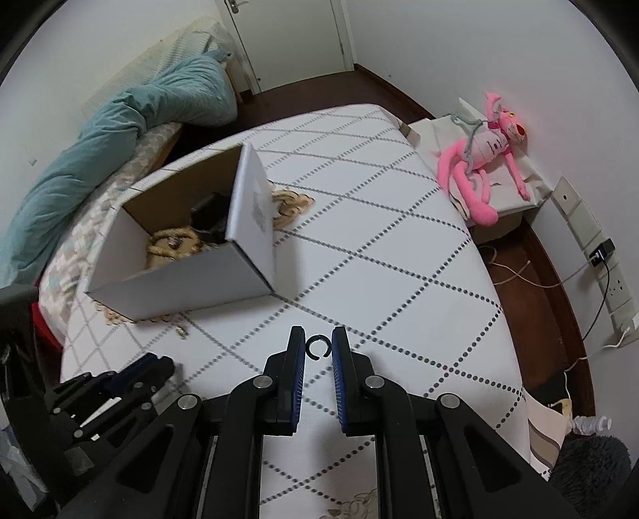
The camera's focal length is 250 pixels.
sensor-to-point <179, 226> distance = 26.0cm
deeper object, point <424, 102> vs point <403, 113> = Point <403, 113>
distance from camera to point <183, 312> = 20.3cm
point <132, 296> camera range = 16.7cm
point <156, 332> z distance from camera = 19.8cm
point <381, 286> camera range = 17.8cm
distance from point <132, 296> to point <424, 102> = 133.2cm
